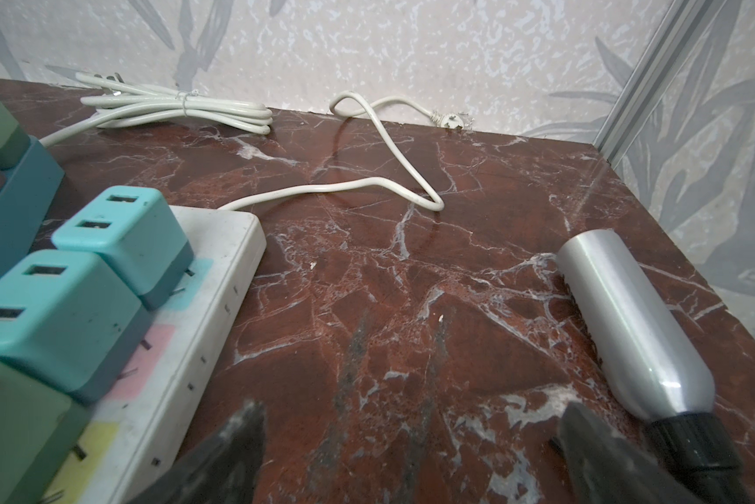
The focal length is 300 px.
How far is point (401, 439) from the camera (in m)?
0.157
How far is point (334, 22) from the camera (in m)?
0.357
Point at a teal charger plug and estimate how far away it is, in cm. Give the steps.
Position in the image: (127, 226)
Opposite edges: (110, 266), (159, 192)
Apparent size = sqrt((159 - 110)^2 + (266 - 192)^2) = 89 px
Real size ≈ 3.9 cm
Distance = focal length * real size / apparent size = 300 * 3.9 / 89 = 13.1 cm
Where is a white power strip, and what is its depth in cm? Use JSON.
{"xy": [136, 431], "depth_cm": 12.0}
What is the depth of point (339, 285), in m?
0.216
